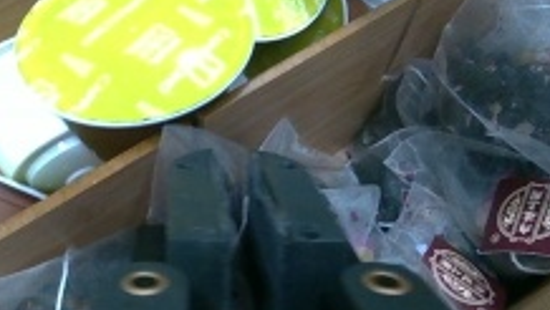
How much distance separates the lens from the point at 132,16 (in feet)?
0.386

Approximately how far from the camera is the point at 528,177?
0.449 feet

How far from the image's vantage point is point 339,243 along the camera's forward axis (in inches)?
2.99

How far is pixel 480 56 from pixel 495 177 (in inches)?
1.17

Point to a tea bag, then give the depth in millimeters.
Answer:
(172, 160), 107 millimeters

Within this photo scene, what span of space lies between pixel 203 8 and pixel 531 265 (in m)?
0.090

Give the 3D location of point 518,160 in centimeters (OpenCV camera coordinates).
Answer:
(5.5, 0.1, 13.7)

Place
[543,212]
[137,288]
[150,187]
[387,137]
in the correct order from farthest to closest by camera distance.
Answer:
[387,137] > [543,212] > [150,187] > [137,288]

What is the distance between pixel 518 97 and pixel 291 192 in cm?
7.6

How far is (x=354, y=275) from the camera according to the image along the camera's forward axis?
7.1 cm

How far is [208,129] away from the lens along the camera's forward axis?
106 millimetres

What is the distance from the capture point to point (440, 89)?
14.8 cm

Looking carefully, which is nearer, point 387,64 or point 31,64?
point 31,64

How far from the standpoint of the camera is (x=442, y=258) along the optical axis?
0.459 feet

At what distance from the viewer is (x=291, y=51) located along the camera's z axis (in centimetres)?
14.9

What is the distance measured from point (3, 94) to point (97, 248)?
55mm

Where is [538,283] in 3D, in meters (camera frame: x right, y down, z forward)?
(0.056, 0.028, 0.129)

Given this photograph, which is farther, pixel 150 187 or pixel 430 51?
pixel 430 51
